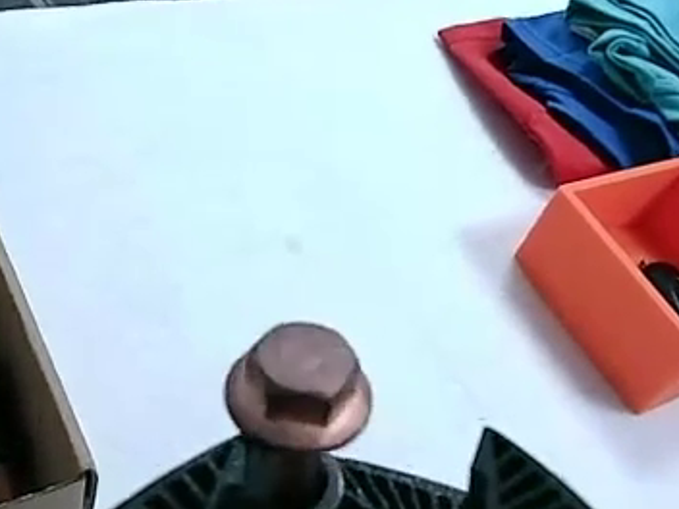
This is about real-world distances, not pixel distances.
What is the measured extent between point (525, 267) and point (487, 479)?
33.0cm

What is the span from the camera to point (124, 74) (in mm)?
446

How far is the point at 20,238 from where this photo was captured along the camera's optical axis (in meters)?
0.363

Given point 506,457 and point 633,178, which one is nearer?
point 506,457

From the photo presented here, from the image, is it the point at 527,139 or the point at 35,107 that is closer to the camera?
the point at 35,107

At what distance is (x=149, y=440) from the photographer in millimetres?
318

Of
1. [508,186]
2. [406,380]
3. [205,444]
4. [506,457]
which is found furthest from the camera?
[508,186]

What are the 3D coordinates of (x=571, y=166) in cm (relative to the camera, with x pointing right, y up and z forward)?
(12.3, 4.6, 47.0)

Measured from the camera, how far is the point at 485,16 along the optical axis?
58.5 centimetres

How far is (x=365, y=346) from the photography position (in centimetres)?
37.7

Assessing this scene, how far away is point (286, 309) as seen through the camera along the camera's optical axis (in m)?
0.378

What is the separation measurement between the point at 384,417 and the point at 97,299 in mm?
127

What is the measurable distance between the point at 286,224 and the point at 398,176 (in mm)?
76

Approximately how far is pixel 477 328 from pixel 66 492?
212 millimetres

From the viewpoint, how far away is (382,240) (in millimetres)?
423

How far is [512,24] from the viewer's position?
20.89 inches

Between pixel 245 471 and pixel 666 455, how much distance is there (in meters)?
0.310

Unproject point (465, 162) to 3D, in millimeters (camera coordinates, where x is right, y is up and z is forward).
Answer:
(68, 49, 479)

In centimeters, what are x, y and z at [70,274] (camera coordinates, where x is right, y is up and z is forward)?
(-11.1, -0.8, 35.7)

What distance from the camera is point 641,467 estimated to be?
0.376 meters

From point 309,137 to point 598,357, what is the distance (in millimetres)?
181

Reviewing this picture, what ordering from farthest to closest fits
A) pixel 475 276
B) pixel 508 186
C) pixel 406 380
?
pixel 508 186, pixel 475 276, pixel 406 380

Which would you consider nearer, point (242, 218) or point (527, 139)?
point (242, 218)
